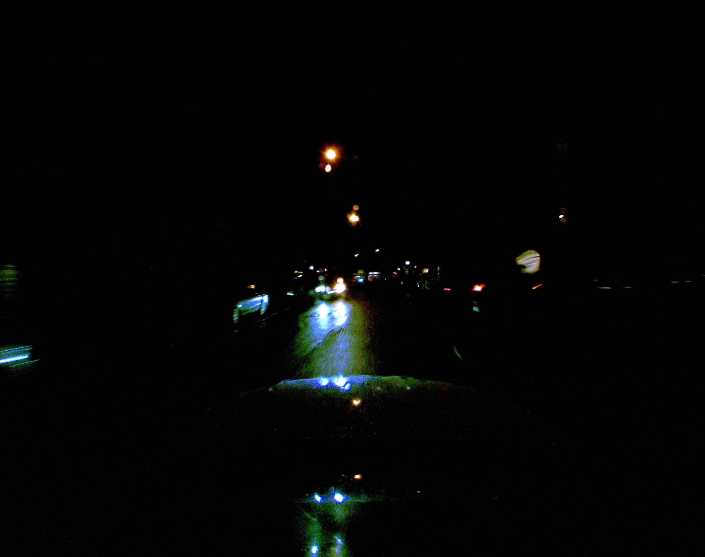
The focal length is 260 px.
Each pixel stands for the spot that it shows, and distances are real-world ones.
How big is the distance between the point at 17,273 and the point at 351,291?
40.2 meters

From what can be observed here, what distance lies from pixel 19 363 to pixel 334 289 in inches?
684

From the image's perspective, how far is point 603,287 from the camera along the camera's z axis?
17.3 metres

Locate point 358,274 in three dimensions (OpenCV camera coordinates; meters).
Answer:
(0.16, -0.44, 46.91)

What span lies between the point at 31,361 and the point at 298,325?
5.70m

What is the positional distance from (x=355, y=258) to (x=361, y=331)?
1573 inches

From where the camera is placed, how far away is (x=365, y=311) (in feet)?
35.9

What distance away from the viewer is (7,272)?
7.53 metres

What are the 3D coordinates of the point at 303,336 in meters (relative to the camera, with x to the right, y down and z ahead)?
(-1.44, 1.57, 7.03)

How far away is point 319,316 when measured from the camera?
10.4 metres

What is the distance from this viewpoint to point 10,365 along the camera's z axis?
3.52 m

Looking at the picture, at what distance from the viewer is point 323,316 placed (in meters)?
10.4

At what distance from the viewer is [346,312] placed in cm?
1144

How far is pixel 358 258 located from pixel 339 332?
39.9 metres

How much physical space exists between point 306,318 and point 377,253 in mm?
39491

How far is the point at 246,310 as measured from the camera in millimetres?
10579

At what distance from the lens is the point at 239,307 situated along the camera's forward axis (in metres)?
10.3

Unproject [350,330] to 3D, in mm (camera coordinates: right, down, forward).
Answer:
(-197, 1497, 7470)
